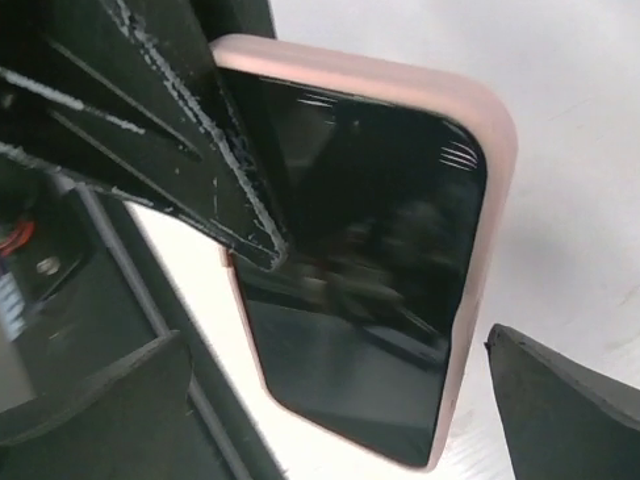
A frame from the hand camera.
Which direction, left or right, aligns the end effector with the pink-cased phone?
right
